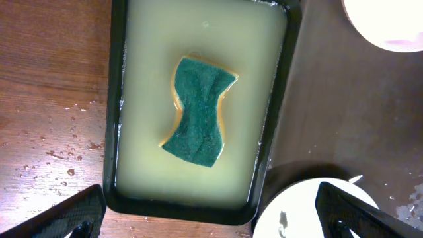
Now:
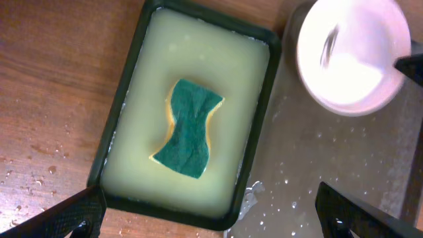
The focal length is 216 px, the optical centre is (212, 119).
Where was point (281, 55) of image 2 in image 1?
[302, 11]
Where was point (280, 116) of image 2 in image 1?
[302, 91]
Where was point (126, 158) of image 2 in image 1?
[137, 155]
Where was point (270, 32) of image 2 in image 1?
out of view
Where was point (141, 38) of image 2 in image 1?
[125, 19]
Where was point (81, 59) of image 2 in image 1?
[66, 57]
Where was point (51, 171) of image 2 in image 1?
[70, 173]
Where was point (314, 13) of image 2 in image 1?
out of view
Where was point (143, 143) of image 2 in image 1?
[151, 139]
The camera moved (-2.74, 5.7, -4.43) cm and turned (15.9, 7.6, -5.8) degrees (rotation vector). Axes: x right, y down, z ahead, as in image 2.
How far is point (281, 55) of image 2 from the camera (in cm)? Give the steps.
Same point in image 1: (302, 11)
Lens distortion: small
Without the rotation = (302, 11) rotated by (-15.9, -7.6, 5.8) degrees = (270, 88)
Shift in y = 88 - 55 = 33 px
Pixels from centre = 88 - 119 = -31 px
Depth = (focal length · move down - pixels from centre · move ahead) / shift = (216 · 5.7 - (-31) · (-4.43)) / 33 = (1231.2 - 137.33) / 33 = 1093.87 / 33 = 33.1 cm
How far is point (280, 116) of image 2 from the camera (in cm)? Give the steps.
Same point in image 1: (302, 91)
Lens distortion: small
Without the rotation = (302, 91) rotated by (-15.9, -7.6, 5.8) degrees = (270, 159)
Shift in y = 159 - 116 = 43 px
Pixels from centre = 159 - 119 = 40 px
Depth = (focal length · move down - pixels from centre · move ahead) / shift = (216 · 5.7 - 40 · (-4.43)) / 43 = (1231.2 - (-177.2)) / 43 = 1408.4 / 43 = 32.8 cm
